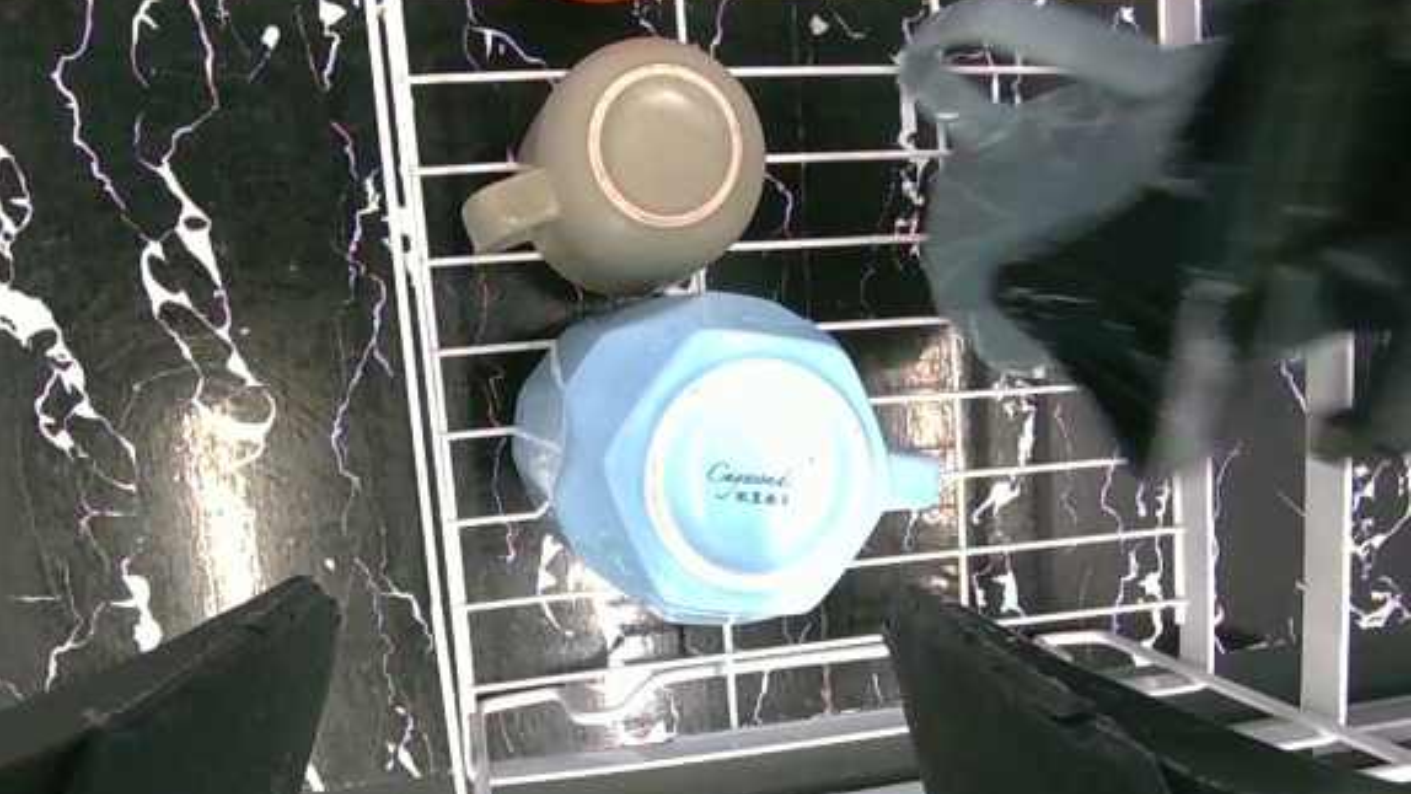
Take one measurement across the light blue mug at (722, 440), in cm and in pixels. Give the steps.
True span ≈ 7.0 cm
Endpoints: (586, 563), (833, 342)
Apparent span = √((833 − 586)² + (563 − 342)²) = 331 px
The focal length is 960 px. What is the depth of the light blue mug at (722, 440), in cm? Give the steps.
Depth = focal length × true span / apparent span = 960 × 7.0 / 331 = 20.3 cm
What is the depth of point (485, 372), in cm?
33.4
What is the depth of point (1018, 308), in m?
0.24
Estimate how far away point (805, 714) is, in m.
0.37
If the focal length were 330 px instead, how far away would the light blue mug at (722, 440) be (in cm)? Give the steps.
Depth = focal length × true span / apparent span = 330 × 7.0 / 331 = 7.0 cm
